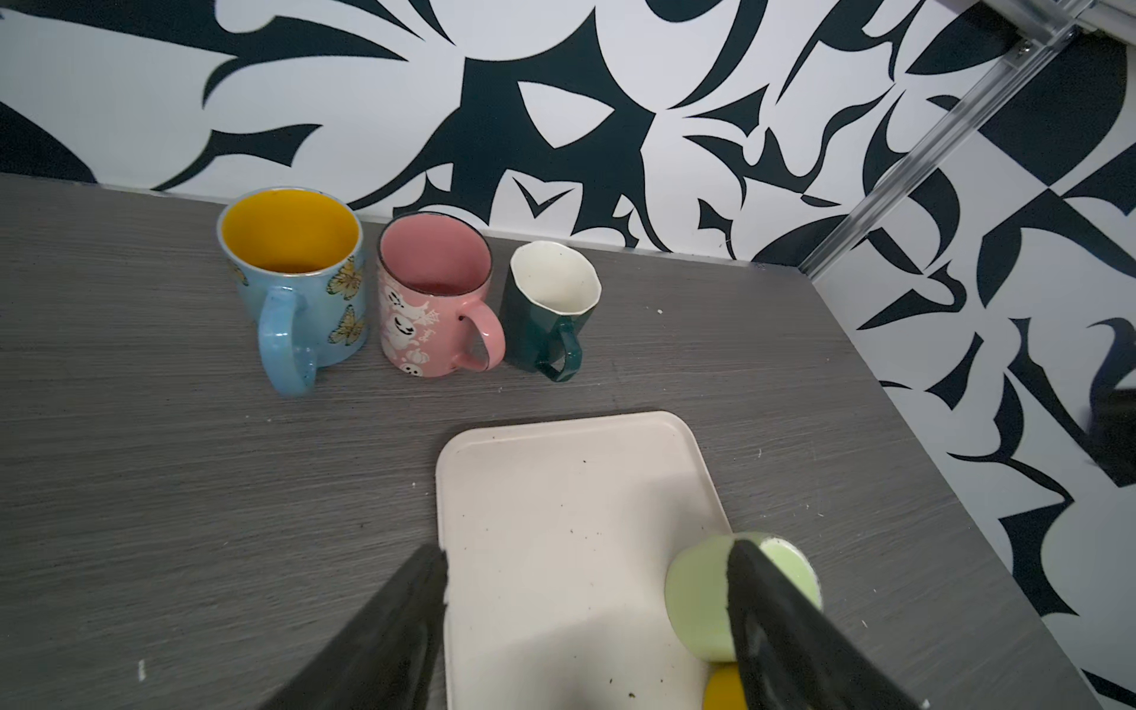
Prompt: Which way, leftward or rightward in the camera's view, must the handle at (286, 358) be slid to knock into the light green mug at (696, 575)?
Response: rightward

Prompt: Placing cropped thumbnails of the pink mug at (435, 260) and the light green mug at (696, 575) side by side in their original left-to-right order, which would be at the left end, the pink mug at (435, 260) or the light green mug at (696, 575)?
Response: the pink mug

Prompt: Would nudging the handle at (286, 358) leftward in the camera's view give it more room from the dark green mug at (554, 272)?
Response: yes

